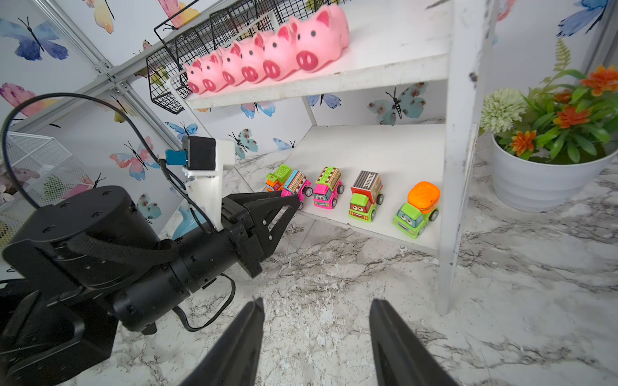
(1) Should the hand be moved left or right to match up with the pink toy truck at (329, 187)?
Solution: Should be right.
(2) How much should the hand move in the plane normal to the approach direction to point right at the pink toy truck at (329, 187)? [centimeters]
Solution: It's 2.3 cm right and 3.6 cm down.
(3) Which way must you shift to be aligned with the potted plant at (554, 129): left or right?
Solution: For the potted plant at (554, 129), it's right.
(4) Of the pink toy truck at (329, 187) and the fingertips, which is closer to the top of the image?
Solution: The pink toy truck at (329, 187) is closer to the top edge than the fingertips.
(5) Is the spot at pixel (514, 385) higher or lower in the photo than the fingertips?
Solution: In the photo, the spot at pixel (514, 385) appears lower than the fingertips.
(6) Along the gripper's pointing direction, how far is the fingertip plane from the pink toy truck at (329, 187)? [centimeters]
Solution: Roughly 19.9 cm.
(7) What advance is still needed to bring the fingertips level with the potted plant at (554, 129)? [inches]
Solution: The potted plant at (554, 129): 8.7 in.
